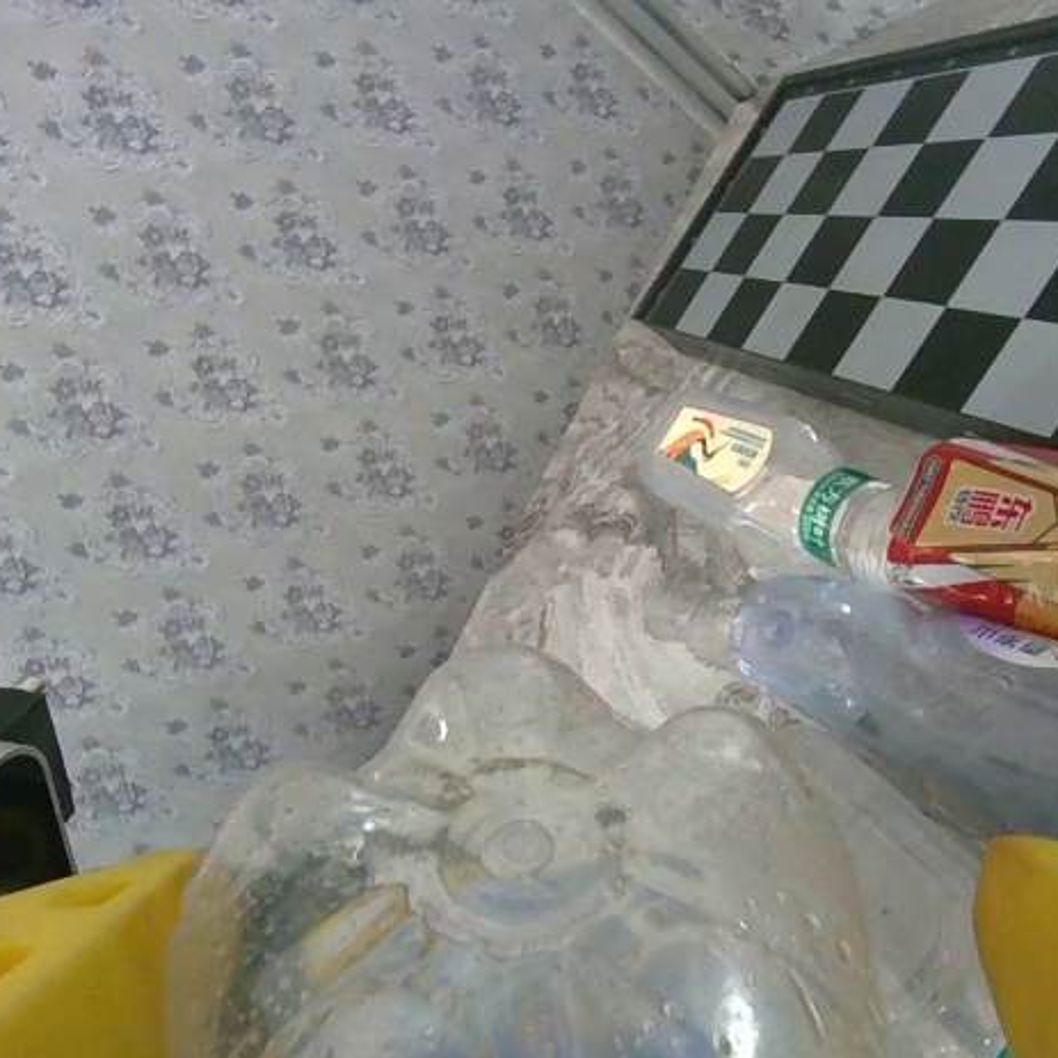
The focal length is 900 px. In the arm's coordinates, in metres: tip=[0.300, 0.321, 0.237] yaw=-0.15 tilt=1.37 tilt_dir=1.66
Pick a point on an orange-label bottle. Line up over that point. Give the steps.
Orange-label bottle: pixel (1029, 538)
Where the gripper would land: right of the image
Gap right in the image ~ 0.017 m, ignoring height (the point only appears left of the landing spot because of the viewpoint)
Gap up in the image ~ 0.145 m
Image right, in the arm's axes = (cos(yaw), sin(yaw)) = (cos(-0.15), sin(-0.15)) = (0.989, -0.149)
Image up, in the arm's axes = (-sin(yaw), cos(yaw)) = (0.149, 0.989)
Move = gap right * image right + gap up * image up = 0.017 * (0.989, -0.149) + 0.145 * (0.149, 0.989) = (0.038, 0.141) m
New position = tip + move = (0.300, 0.321) + (0.038, 0.141) = (0.338, 0.462) m
Distance to move = sqrt(0.038**2 + 0.141**2) = 0.146 m
Already lined up (within 0.02 m)? 0.146 >= 0.02, so no
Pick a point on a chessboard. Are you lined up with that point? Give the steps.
Chessboard: pixel (1006, 206)
Where the gripper would land: right of the image
Gap right in the image ~ 0.068 m, ignoring height (the point only appears left of the landing spot because of the viewpoint)
Gap up in the image ~ 0.304 m
Image right, in the arm's axes = (cos(yaw), sin(yaw)) = (cos(-0.15), sin(-0.15)) = (0.989, -0.149)
Image up, in the arm's axes = (-sin(yaw), cos(yaw)) = (0.149, 0.989)
Move = gap right * image right + gap up * image up = 0.068 * (0.989, -0.149) + 0.304 * (0.149, 0.989) = (0.113, 0.291) m
New position = tip + move = (0.300, 0.321) + (0.113, 0.291) = (0.413, 0.612) m
Distance to move = sqrt(0.113**2 + 0.291**2) = 0.312 m
Lined up (within 0.02 m)? 0.312 >= 0.02, so no
